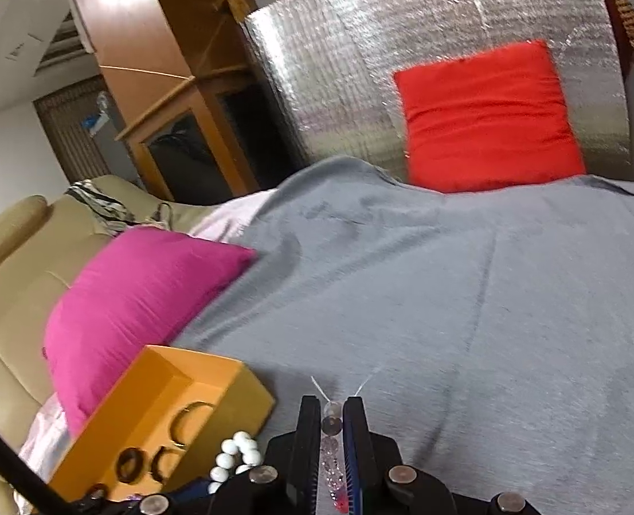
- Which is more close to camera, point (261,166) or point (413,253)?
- Point (413,253) is closest.
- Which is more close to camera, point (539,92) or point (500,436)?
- Point (500,436) is closest.
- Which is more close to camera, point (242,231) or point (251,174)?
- Point (242,231) is closest.
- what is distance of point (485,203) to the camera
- 54.3 centimeters from the camera.
